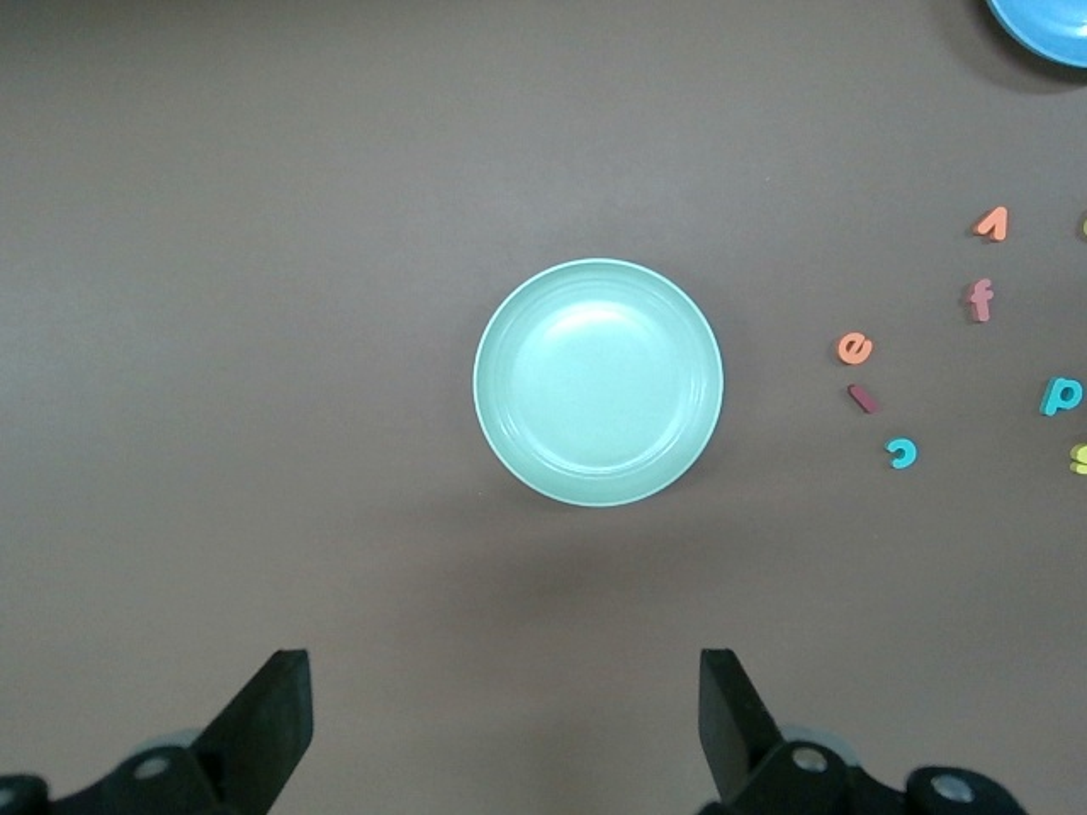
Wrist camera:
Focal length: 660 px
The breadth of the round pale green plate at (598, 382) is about 7.7 inches.
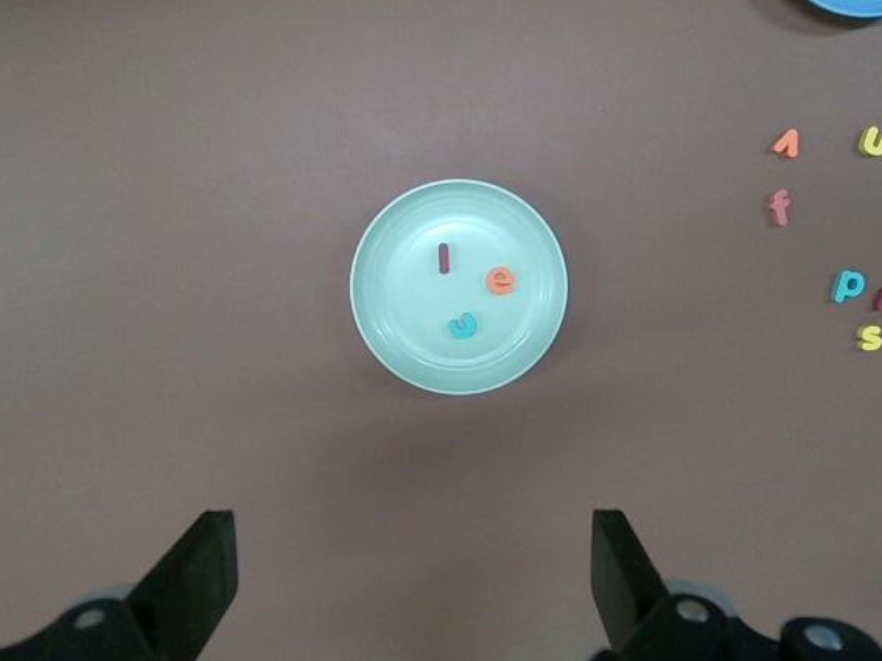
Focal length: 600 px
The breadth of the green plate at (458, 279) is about 7.8 inches.
